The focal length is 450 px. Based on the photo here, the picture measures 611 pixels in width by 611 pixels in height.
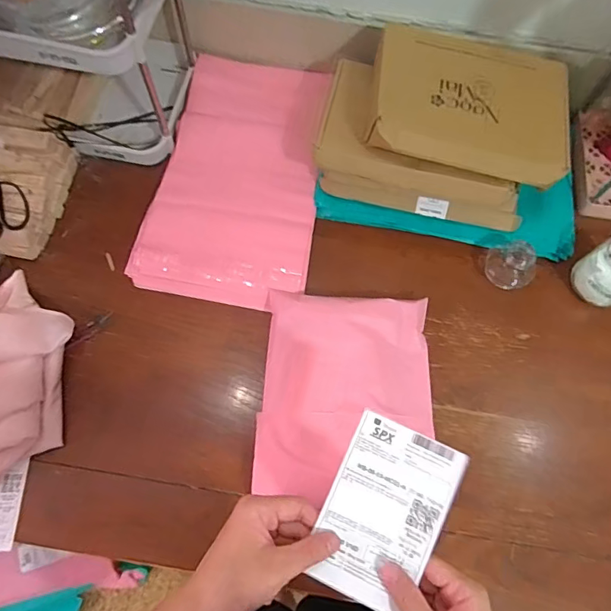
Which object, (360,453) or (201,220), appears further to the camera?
(201,220)

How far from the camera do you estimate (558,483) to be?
633 millimetres

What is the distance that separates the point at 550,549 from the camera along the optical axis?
59.5cm

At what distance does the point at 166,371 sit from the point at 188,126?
44.0cm

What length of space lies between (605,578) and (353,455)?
1.451 ft

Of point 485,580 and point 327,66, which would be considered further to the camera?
point 327,66

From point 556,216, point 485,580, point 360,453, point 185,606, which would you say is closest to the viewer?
point 185,606

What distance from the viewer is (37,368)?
608 millimetres

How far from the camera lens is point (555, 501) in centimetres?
62.4

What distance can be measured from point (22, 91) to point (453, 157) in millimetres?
727

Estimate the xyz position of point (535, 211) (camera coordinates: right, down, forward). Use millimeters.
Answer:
(377, -154, 746)

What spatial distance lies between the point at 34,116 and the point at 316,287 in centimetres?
55.8

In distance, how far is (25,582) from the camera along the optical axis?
924 mm

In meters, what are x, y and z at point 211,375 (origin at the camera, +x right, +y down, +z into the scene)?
(-0.136, 0.102, 0.659)

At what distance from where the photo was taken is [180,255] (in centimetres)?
73.5

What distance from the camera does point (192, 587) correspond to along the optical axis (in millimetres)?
367

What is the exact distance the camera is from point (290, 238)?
2.432 feet

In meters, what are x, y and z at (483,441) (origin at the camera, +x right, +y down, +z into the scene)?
(0.254, 0.194, 0.648)

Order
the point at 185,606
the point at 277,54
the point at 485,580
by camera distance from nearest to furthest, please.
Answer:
the point at 185,606 → the point at 485,580 → the point at 277,54

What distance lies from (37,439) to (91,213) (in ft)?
1.213

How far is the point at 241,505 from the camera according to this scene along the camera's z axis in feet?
1.314

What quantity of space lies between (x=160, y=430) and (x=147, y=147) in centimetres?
48.3
